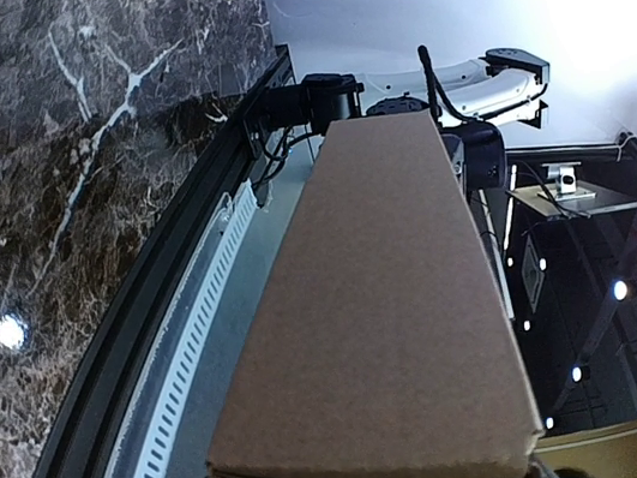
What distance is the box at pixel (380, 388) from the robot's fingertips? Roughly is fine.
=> about 0.04 metres
